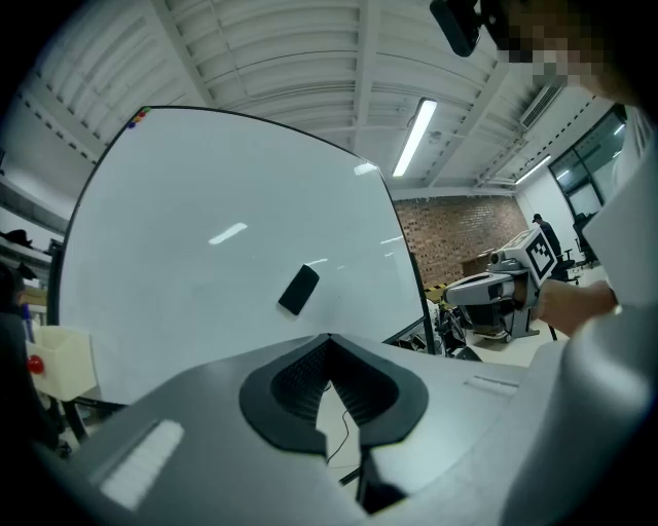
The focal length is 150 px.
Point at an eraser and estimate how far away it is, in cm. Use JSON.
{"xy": [299, 288], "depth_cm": 37.0}
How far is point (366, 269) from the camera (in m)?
0.522
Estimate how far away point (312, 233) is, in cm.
44.7
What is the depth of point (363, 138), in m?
2.061
